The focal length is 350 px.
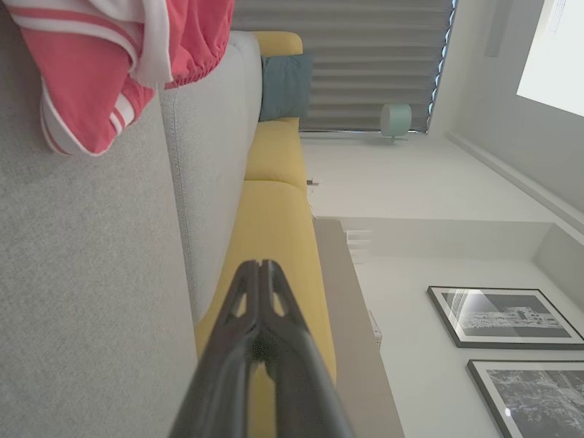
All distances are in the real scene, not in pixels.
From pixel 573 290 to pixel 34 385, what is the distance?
2497 millimetres

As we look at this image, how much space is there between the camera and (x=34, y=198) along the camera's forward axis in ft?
0.541

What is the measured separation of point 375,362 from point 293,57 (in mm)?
2250

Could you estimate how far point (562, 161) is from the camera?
2.517 meters

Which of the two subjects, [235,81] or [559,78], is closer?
[235,81]

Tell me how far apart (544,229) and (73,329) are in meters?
2.631

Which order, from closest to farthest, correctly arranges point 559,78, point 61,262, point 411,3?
point 61,262 < point 559,78 < point 411,3

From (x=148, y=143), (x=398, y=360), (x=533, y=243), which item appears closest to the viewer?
(x=148, y=143)

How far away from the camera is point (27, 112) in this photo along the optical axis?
16.0 centimetres

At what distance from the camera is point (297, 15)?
3343 mm

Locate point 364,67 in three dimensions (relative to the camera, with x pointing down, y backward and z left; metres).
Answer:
(-1.490, -3.618, -0.699)

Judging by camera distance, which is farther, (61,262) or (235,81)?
(235,81)

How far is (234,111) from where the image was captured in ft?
3.527

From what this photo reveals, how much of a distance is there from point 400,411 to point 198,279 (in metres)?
1.044

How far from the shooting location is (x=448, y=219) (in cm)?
219.4

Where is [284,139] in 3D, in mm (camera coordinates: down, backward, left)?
(-528, -2376, 56)

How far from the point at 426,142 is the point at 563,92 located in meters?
1.290

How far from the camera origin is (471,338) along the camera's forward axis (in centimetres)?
167.0

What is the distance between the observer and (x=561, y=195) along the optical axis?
2492mm

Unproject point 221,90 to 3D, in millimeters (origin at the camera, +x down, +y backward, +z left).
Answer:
(-316, -873, 176)

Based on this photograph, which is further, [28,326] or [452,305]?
[452,305]

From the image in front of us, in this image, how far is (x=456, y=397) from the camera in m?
1.399

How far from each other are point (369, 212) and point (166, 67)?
83.42 inches
